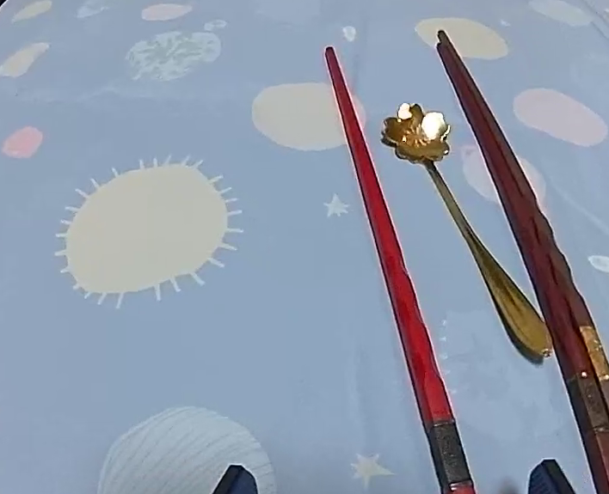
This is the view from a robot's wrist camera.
How much further from the camera does pixel (187, 24) appear to be than pixel (606, 363)? (Unit: metres) Leave out the unit.
0.143
How much further from the camera does pixel (359, 78) appear to be than pixel (568, 380)? (Unit: metres) Leave out the unit.
0.104
How much further from the camera does pixel (525, 162) appear to be than pixel (216, 362)? (Unit: metres) Leave out the unit.
0.058
